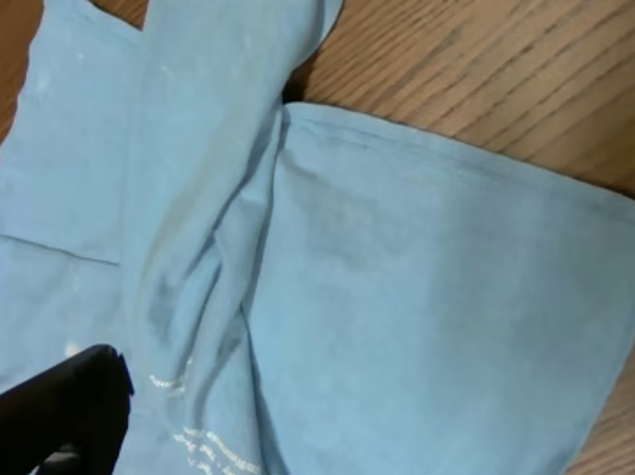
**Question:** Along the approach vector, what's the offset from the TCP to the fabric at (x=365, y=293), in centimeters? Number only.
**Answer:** 16.9

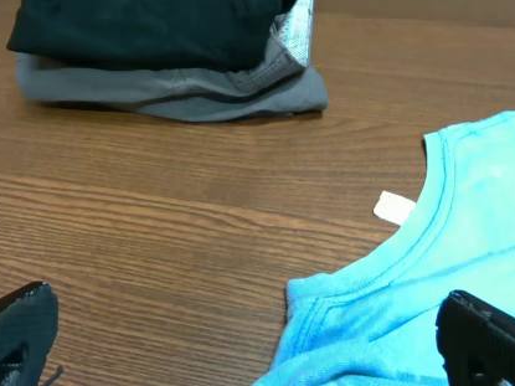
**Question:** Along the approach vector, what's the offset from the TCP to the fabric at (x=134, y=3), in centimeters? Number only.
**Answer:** 27.7

